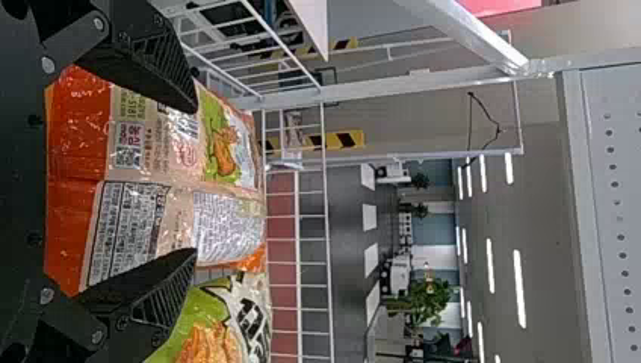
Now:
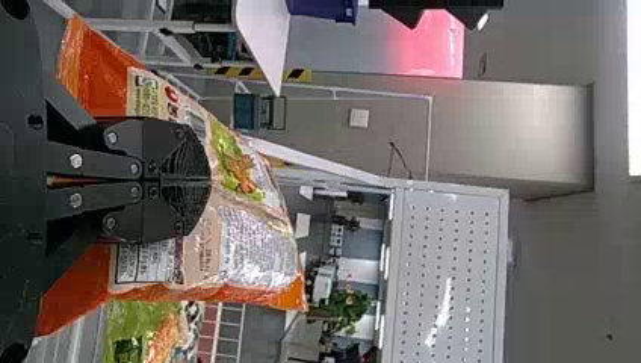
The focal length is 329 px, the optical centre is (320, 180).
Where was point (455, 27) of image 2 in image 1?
out of view
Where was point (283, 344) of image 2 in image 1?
[369, 338]
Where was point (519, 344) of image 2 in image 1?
out of view
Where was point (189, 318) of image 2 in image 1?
[247, 331]
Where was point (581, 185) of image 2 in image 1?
out of view
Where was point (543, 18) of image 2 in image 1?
out of view
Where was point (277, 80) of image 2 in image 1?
[323, 40]
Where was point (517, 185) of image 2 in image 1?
out of view
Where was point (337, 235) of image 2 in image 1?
[406, 223]
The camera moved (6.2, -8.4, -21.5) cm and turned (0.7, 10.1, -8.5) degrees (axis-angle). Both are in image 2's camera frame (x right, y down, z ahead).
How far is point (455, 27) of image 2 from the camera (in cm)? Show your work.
In image 1: out of view, so can't triangulate
Estimated depth ≈ 243.9 cm
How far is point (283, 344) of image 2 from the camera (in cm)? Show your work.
In image 1: (369, 338)
Lens distortion: small
With the camera's turn undone = (369, 338) rotated by (-0.7, -10.1, 8.5) degrees = (287, 343)
Disparity in x = 287 - 283 = 4 px, too small to triangulate
Estimated depth ≈ 598.8 cm
